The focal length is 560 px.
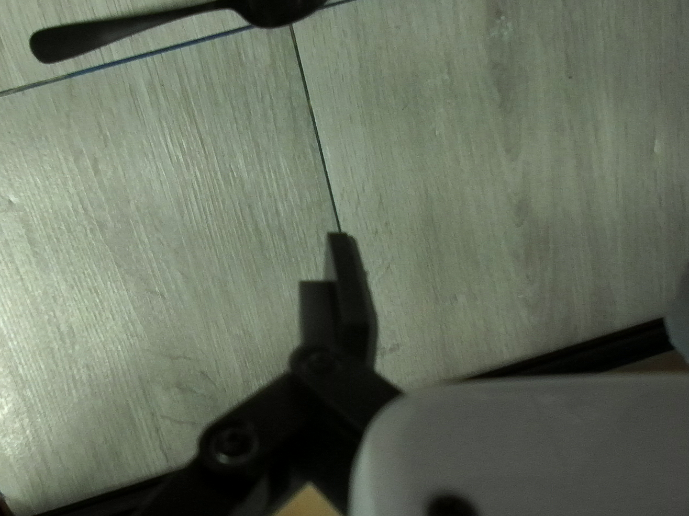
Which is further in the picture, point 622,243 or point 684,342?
point 622,243

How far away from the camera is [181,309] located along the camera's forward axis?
15.95 inches

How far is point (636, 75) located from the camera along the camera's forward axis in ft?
1.434

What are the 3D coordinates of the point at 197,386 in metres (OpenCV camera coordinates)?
(-0.113, 0.099, 0.426)

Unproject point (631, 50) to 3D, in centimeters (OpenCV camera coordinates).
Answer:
(20.6, -15.0, 43.0)

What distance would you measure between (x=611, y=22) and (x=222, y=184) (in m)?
0.298

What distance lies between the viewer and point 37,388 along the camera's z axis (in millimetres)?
395

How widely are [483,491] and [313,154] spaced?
34.2 centimetres

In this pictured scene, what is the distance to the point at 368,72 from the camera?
0.388 meters

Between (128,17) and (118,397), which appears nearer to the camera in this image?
(128,17)

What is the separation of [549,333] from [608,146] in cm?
15.5

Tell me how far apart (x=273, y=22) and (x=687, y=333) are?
11.62 inches

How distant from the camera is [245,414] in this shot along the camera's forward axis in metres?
0.101

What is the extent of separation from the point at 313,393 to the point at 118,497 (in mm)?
403

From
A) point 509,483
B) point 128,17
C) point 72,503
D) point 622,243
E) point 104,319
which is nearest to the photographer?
point 509,483

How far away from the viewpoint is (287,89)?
37.9 cm

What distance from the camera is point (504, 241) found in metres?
0.451

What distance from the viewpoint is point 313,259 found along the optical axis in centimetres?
41.8

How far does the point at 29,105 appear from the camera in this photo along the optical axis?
342 millimetres

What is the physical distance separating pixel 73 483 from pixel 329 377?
411mm

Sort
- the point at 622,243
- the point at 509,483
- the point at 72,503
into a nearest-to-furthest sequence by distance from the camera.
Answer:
the point at 509,483
the point at 72,503
the point at 622,243

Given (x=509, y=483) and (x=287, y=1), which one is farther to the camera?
(x=287, y=1)

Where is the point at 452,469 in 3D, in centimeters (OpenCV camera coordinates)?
(1.4, 2.7, 7.4)
